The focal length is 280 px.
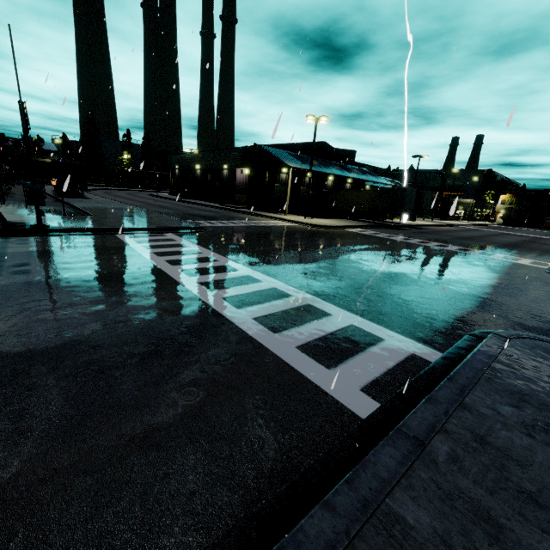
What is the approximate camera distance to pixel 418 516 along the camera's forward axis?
2.33 meters

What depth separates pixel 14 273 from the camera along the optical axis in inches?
299

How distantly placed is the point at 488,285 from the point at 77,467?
1331 centimetres

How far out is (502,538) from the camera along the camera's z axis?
7.31 ft

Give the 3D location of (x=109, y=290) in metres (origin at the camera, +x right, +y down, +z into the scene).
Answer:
(-4.23, 0.41, 7.04)

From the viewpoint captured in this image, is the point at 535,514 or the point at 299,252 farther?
the point at 299,252

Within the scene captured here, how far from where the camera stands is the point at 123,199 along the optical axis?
122ft

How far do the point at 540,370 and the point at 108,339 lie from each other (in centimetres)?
755

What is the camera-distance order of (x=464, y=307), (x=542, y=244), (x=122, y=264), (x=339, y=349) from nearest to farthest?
(x=339, y=349), (x=464, y=307), (x=122, y=264), (x=542, y=244)

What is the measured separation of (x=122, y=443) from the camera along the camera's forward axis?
3.02m

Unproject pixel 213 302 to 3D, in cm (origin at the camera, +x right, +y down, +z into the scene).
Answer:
(-154, 70, 689)

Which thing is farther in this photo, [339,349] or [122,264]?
[122,264]

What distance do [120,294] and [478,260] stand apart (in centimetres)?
1835

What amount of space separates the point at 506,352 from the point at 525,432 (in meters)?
2.35

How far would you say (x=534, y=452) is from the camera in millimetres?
3070

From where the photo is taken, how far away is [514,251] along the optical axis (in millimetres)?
21750

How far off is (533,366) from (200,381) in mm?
5684

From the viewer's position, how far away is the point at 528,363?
193 inches

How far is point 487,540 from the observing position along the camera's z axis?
220cm

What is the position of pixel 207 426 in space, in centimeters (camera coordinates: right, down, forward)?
(-82, 184, 333)

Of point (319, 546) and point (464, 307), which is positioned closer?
point (319, 546)

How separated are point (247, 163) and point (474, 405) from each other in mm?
37096

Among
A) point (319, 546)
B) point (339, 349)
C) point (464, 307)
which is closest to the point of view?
point (319, 546)
